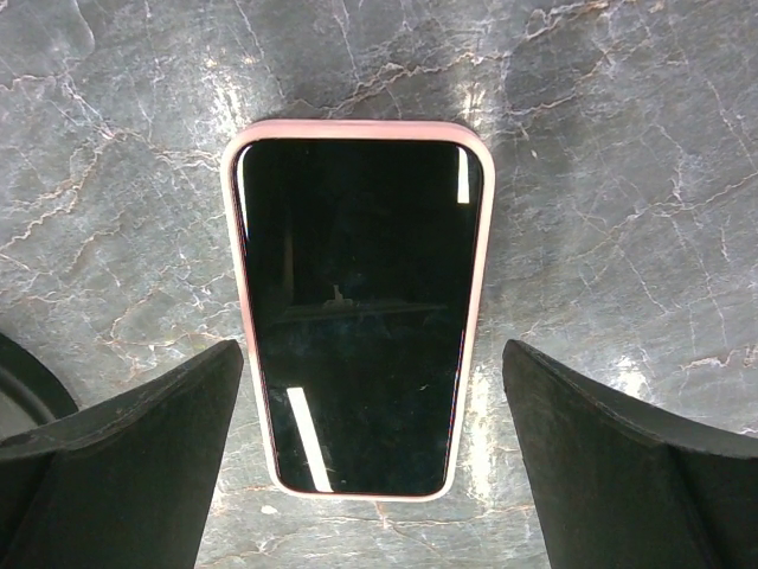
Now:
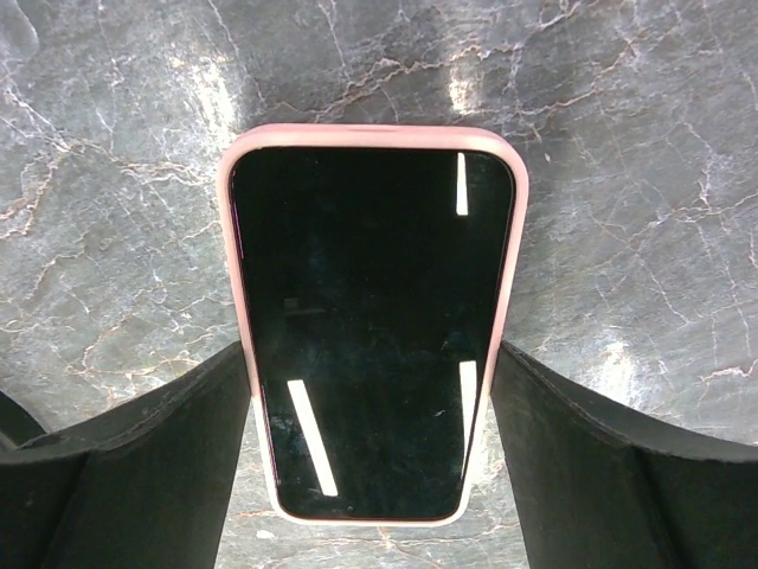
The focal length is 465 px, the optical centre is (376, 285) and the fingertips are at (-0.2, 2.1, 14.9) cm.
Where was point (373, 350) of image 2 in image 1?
[361, 326]
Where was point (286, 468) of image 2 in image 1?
[283, 441]
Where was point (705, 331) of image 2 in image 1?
[683, 321]
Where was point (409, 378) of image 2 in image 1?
[394, 353]
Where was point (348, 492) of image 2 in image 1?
[341, 466]
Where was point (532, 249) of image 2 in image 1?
[521, 238]
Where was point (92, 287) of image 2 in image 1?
[124, 262]
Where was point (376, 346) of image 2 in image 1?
[363, 322]
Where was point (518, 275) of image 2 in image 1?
[507, 262]
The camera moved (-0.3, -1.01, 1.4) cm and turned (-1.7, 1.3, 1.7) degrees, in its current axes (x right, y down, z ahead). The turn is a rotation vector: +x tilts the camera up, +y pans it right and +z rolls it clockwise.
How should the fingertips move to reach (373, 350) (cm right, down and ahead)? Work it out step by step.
Match in image 1: (361, 326)
Lens distortion: small
Corrected for the turn = (361, 326) rotated by (1.7, -1.3, -1.7) degrees = (351, 313)
Shift in y = 313 - 350 = -37 px
Pixels from centre = 313 - 285 = 28 px
Depth = (focal length * move down - pixels from centre * move ahead) / shift = (465 * (-1.01) - 28 * 1.4) / (-37) = (-469.65 - 39.2) / (-37) = -508.85 / (-37) = 13.8 cm
Right of the camera = (x - centre x) * depth / focal length = (373 - 376) * 13.8 / 465 = -0.1 cm
Down from the camera = (y - centre y) * depth / focal length = (350 - 285) * 13.8 / 465 = 1.9 cm
From the fingertips = (right, down, depth) - fingertips = (-0.1, 1.9, 13.8) - (-0.2, 2.1, 14.9) = (0.1, -0.2, -1.1) cm
Would the fingertips close on that exact spot? yes
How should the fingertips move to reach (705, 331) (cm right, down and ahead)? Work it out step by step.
Match in image 1: (683, 321)
Lens distortion: small
Corrected for the turn = (683, 321) rotated by (1.7, -1.3, -1.7) degrees = (668, 298)
Shift in x = 668 - 705 = -37 px
Pixels from centre = 668 - 376 = 292 px
Depth = (focal length * move right - pixels from centre * move ahead) / shift = (465 * (-0.3) - 292 * 1.4) / (-37) = (-139.5 - 408.8) / (-37) = -548.3 / (-37) = 14.8 cm
Right of the camera = (x - centre x) * depth / focal length = (705 - 376) * 14.8 / 465 = 10.5 cm
Down from the camera = (y - centre y) * depth / focal length = (331 - 285) * 14.8 / 465 = 1.5 cm
From the fingertips = (right, down, depth) - fingertips = (10.5, 1.5, 14.8) - (-0.2, 2.1, 14.9) = (10.7, -0.6, -0.1) cm
Would the fingertips close on that exact spot? no
